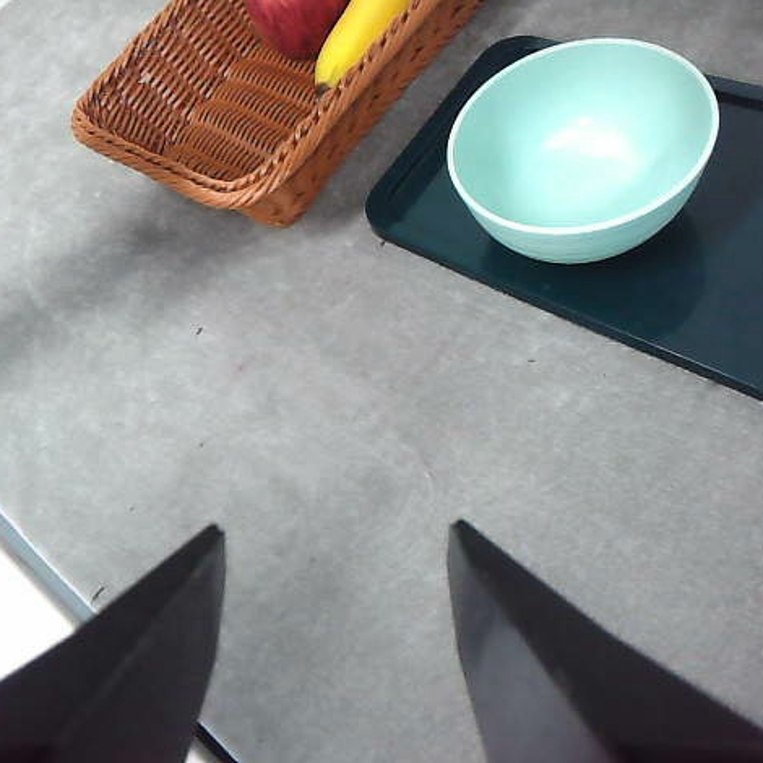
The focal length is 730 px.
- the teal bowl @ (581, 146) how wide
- 0.119m
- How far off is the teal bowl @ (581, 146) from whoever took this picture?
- 0.397m
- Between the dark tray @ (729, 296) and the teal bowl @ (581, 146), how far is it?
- 0.115m
